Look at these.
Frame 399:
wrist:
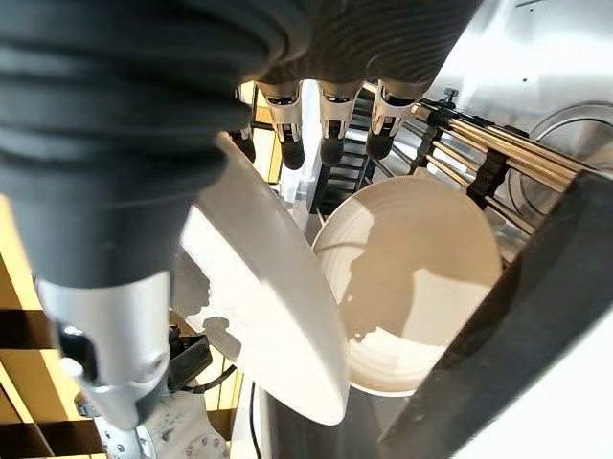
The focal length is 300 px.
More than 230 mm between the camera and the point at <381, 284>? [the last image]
Yes
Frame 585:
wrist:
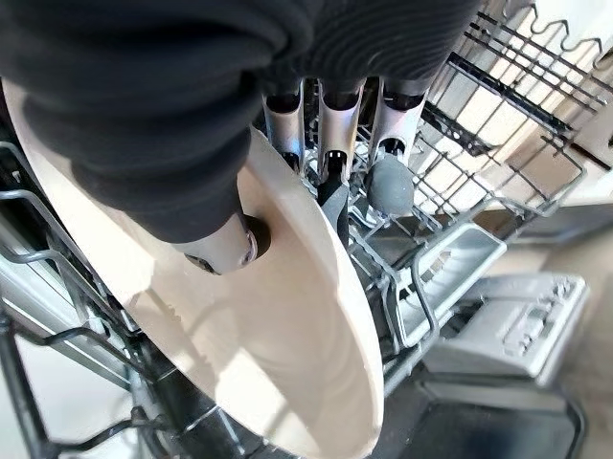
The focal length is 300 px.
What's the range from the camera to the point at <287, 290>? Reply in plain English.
About 143 mm from the camera.
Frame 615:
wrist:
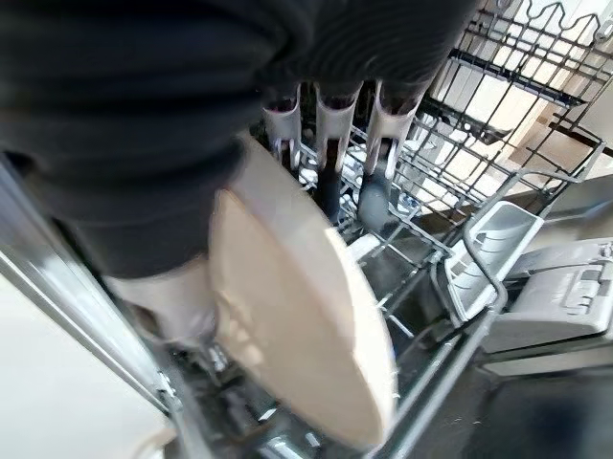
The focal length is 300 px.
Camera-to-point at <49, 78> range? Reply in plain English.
It's roughly 42 mm from the lens.
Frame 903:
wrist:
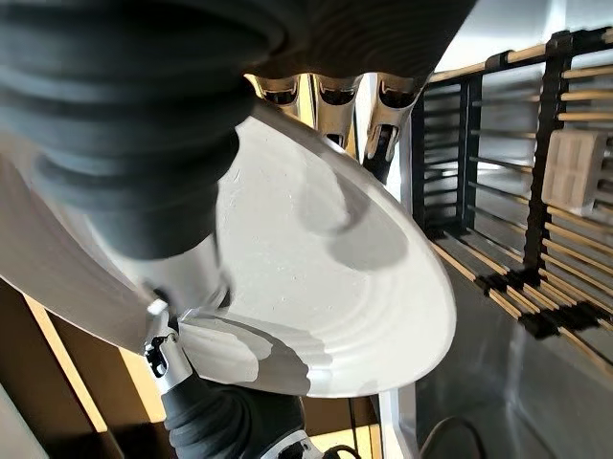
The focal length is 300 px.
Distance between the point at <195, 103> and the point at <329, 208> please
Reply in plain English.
I'd say 65 mm.
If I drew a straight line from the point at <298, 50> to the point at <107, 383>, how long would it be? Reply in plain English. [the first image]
Looks like 99 mm.
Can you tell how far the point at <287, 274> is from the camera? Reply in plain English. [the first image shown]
103 mm.
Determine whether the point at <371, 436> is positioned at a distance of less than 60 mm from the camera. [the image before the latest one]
No
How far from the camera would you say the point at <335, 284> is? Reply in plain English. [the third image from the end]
It's about 77 mm away.
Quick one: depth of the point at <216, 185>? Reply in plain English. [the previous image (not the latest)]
The point at <216, 185> sits about 61 mm away.
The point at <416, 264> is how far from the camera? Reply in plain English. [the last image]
99 mm from the camera.
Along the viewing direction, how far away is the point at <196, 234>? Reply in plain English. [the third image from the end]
Roughly 70 mm.
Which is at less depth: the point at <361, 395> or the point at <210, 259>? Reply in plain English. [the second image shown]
The point at <210, 259>.
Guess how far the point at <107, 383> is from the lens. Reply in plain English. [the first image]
Around 87 mm.
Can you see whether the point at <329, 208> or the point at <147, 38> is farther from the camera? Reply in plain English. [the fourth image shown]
It's the point at <329, 208>.
